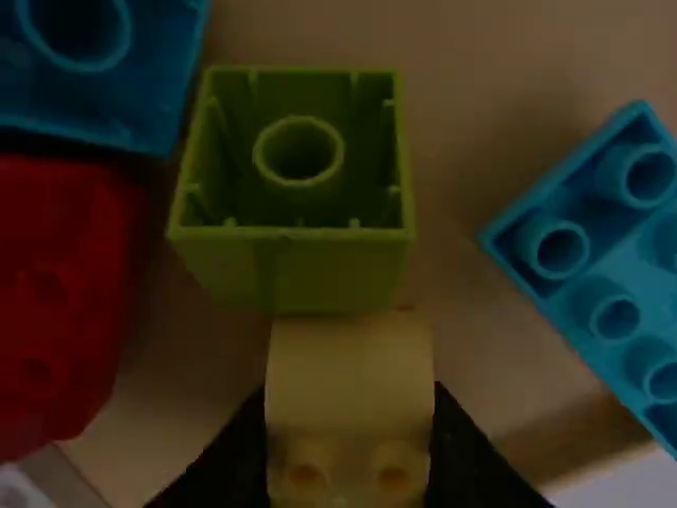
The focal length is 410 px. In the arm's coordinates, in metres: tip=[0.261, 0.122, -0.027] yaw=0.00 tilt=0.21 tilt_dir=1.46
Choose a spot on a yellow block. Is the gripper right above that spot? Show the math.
Yellow block: pixel (349, 370)
Going straight down, the gripper lands at: (349, 407)
Offset right in the image ≈ 0.000 m
Offset up in the image ≈ 0.019 m
Image right, in the arm's axes = (cos(yaw), sin(yaw)) = (cos(0.00), sin(0.00)) = (1.000, 0.000)
Image up, in the arm's axes = (-sin(yaw), cos(yaw)) = (0.000, 1.000)
Move = offset right × image right + offset up × image up = 0.000 × (1.000, 0.000) + 0.019 × (0.000, 1.000) = (0.000, 0.019) m
New position = tip + move = (0.261, 0.122) + (0.000, 0.019) = (0.261, 0.141) m
Length of the move = √(0.000² + 0.019²) = 0.019 m
Lined up (within 0.02 m)? 0.019 < 0.02, so yes
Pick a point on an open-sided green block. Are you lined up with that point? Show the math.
Open-sided green block: pixel (291, 255)
Going straight down, the gripper lands at: (349, 407)
Offset right in the image ≈ -0.008 m
Offset up in the image ≈ 0.044 m
Image right, in the arm's axes = (cos(yaw), sin(yaw)) = (cos(0.00), sin(0.00)) = (1.000, 0.000)
Image up, in the arm's axes = (-sin(yaw), cos(yaw)) = (0.000, 1.000)
Move = offset right × image right + offset up × image up = -0.008 × (1.000, 0.000) + 0.044 × (0.000, 1.000) = (-0.008, 0.044) m
New position = tip + move = (0.261, 0.122) + (-0.008, 0.044) = (0.253, 0.166) m
Length of the move = √((-0.008)² + 0.044²) = 0.045 m
Lined up (within 0.02 m)? 0.045 ≥ 0.02, so no
